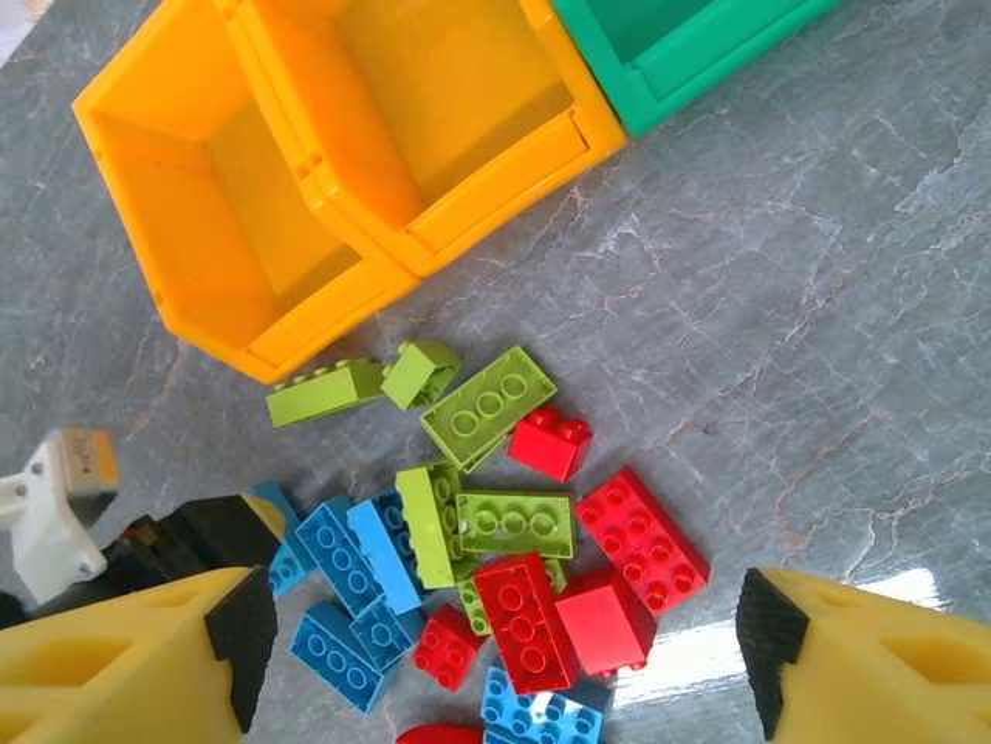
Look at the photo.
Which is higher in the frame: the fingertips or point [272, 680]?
The fingertips
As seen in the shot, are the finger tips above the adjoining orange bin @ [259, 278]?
No
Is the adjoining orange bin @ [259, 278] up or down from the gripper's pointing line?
Down
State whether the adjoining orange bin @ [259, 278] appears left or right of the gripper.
Left
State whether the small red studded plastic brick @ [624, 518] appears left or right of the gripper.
Right
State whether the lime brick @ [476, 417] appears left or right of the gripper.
Left
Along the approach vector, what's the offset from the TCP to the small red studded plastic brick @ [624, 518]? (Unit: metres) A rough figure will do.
Approx. 0.16m
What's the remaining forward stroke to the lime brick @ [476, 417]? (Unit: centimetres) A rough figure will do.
Approx. 19cm
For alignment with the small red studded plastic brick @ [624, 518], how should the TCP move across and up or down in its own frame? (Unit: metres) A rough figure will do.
Right 0.06m and down 0.12m
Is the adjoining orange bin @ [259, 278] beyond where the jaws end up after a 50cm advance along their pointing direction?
No
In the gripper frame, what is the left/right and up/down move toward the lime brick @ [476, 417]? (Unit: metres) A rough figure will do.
Left 0.01m and down 0.08m
